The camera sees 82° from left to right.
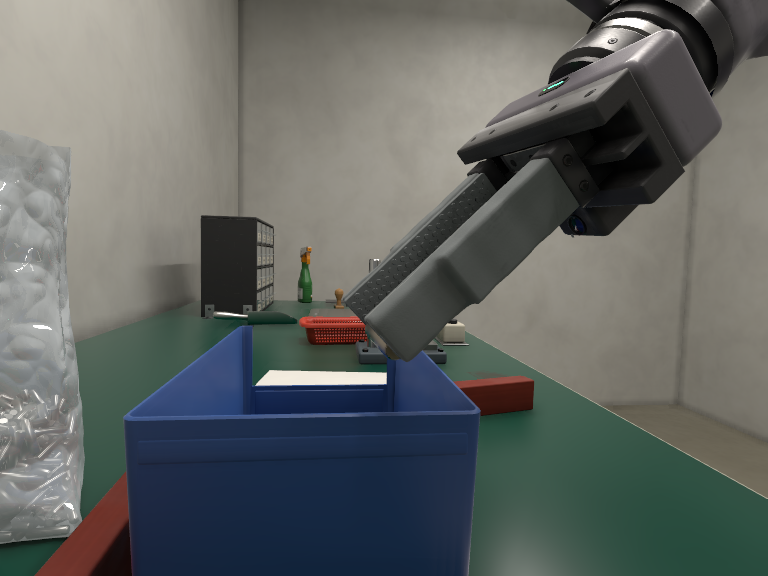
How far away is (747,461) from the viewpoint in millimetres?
2147

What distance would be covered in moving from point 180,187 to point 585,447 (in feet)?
5.102

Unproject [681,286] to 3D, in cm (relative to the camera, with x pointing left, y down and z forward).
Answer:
(-198.5, -1.0, 293.6)

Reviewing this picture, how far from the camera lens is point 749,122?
8.242 ft

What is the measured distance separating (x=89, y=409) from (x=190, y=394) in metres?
0.375

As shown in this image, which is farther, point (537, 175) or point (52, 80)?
point (52, 80)

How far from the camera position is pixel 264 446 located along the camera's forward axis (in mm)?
181

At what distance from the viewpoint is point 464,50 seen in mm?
2649

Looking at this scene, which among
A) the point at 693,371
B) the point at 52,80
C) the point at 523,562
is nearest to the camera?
the point at 523,562

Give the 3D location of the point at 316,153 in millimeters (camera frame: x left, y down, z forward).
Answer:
(397, -791, 2589)

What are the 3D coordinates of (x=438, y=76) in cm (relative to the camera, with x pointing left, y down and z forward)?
(-32.7, -127.0, 264.2)

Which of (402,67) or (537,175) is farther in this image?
(402,67)

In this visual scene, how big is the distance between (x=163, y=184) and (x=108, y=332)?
1.940 ft

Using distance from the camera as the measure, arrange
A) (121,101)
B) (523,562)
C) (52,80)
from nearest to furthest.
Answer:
(523,562)
(52,80)
(121,101)

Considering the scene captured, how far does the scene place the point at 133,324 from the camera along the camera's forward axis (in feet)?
3.759

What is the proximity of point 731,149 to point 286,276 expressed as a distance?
275.8 centimetres

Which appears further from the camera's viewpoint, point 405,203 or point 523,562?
point 405,203

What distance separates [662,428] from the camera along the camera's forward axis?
2.550 metres

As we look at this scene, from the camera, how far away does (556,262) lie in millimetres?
2818

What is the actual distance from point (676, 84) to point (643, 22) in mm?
54

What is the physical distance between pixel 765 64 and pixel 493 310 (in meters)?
2.001

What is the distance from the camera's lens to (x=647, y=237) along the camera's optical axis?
113.43 inches

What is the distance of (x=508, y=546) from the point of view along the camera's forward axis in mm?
295
